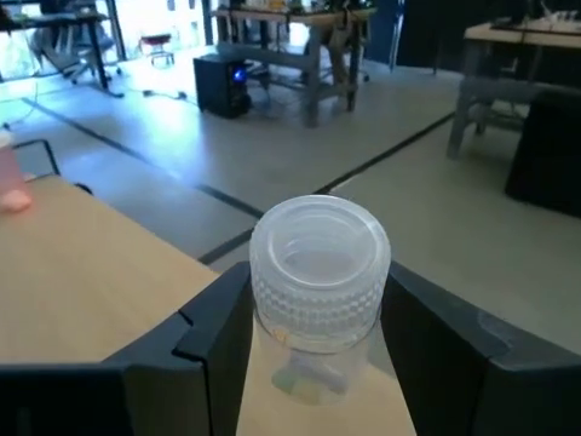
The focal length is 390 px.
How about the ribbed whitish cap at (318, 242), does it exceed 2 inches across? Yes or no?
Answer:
no
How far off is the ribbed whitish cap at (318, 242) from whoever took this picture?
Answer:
Along the camera's viewing axis, the ribbed whitish cap at (318, 242) is 3.4 inches out.
